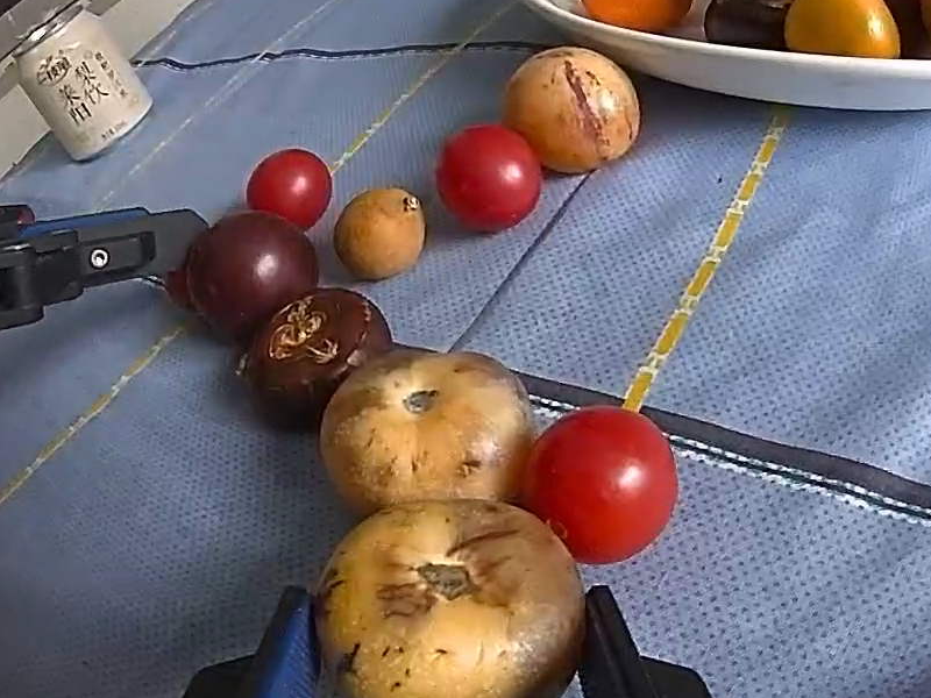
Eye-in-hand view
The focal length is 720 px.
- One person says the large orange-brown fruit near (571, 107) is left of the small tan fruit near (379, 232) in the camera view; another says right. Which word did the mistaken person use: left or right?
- Left.
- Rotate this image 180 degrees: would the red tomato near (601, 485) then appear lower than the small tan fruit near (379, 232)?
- No.
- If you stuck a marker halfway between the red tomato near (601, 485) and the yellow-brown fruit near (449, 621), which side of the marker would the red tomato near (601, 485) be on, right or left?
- Right.
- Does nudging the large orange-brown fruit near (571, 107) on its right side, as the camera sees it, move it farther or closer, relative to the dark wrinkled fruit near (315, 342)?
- Closer.
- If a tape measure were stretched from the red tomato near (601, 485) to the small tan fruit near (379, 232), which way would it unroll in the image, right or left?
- Left.
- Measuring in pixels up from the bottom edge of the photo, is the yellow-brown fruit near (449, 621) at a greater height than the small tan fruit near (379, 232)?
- No.
